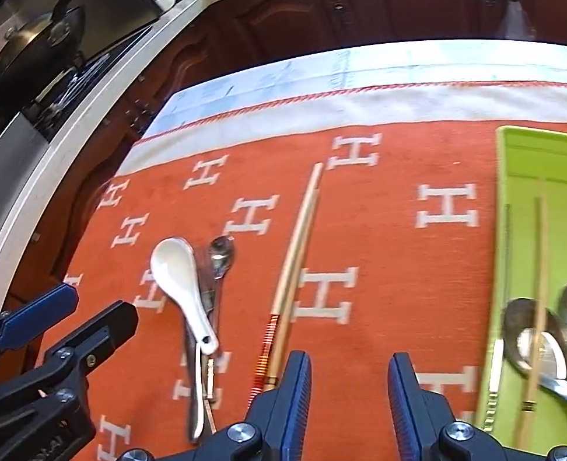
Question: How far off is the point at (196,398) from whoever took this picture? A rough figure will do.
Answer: 24 cm

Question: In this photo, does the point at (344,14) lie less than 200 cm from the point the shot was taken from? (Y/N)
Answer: Y

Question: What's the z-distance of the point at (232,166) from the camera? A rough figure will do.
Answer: 39 cm

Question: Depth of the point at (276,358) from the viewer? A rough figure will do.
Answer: 24 cm

